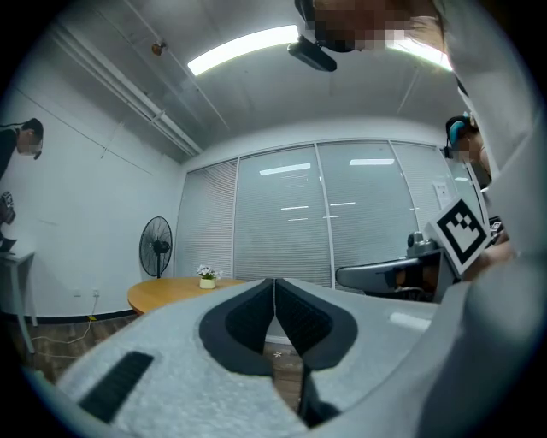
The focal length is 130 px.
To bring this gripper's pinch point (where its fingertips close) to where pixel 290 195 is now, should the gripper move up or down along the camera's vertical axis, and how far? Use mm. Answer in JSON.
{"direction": "up", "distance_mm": 304}

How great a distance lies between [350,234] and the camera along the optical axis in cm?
124.5

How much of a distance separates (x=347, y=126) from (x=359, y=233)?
1.60 meters

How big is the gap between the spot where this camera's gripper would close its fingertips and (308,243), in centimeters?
129.6

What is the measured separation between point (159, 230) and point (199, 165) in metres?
1.29

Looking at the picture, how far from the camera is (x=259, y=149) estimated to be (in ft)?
5.90

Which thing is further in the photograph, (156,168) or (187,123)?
(187,123)

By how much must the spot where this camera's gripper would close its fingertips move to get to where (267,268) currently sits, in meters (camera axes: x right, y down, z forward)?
(-0.077, 0.517, 1.254)

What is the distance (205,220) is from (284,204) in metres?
1.13

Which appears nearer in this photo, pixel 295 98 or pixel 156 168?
pixel 156 168

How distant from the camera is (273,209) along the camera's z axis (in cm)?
151.8

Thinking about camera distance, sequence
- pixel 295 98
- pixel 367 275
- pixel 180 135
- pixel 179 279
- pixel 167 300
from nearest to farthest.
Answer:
pixel 367 275 < pixel 167 300 < pixel 179 279 < pixel 180 135 < pixel 295 98

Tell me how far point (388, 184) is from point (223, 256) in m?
2.23

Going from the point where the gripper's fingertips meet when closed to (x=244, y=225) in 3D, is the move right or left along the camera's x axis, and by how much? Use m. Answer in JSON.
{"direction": "left", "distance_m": 0.367}

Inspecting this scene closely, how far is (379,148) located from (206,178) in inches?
103.64

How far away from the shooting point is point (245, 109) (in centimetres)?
203.1

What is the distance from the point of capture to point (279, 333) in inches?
45.73

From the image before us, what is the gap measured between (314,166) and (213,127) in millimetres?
2323

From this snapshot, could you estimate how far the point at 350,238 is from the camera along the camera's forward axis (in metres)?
1.24

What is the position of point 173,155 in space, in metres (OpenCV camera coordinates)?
(-1.957, -1.197, 2.011)

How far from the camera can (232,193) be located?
1.71 metres

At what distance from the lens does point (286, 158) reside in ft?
5.44

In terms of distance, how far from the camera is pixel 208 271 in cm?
93.7

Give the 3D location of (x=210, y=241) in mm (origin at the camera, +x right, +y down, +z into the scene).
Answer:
(-834, 336, 1606)

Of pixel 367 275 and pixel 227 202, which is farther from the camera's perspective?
pixel 227 202

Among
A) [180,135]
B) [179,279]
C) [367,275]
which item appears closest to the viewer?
[367,275]

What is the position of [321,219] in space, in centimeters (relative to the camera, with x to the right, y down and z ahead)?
(52.9, 3.2, 136.0)
